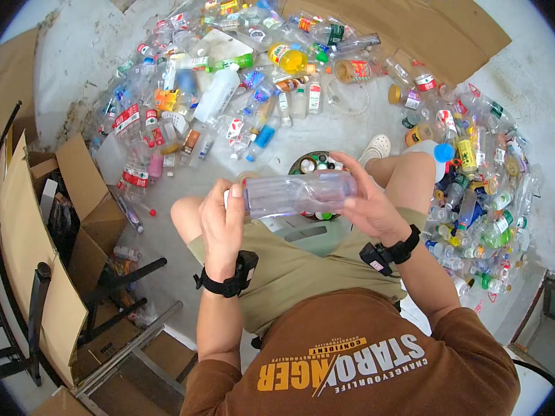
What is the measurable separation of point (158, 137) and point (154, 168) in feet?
0.499

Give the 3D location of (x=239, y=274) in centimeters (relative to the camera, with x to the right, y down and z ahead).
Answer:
(-6.0, 10.4, 32.2)

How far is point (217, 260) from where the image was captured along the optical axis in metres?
0.284

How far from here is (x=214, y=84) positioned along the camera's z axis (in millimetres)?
772

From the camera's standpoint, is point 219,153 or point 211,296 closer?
point 211,296

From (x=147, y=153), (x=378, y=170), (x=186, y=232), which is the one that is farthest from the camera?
(x=147, y=153)

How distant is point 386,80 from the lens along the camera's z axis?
0.803 m

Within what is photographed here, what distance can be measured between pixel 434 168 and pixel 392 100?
55.9cm

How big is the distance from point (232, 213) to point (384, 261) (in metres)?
0.267

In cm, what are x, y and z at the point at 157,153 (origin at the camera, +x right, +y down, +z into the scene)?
(-55.3, -24.9, 85.4)

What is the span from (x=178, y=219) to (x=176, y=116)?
0.605 metres

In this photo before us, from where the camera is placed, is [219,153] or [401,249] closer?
[401,249]

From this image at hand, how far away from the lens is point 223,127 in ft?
2.690

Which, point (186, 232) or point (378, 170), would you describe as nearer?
point (186, 232)

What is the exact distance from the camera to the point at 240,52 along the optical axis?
79.7cm

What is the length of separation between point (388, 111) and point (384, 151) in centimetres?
22.0

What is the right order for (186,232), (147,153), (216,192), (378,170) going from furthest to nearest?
(147,153) → (378,170) → (186,232) → (216,192)

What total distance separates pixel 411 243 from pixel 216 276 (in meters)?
0.304

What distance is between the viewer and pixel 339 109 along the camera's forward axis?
840 mm

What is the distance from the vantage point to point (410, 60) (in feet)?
2.207

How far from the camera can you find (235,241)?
27.9 cm

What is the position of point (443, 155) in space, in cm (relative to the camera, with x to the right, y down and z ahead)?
(55.1, -17.6, 53.5)

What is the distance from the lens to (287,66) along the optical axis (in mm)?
755
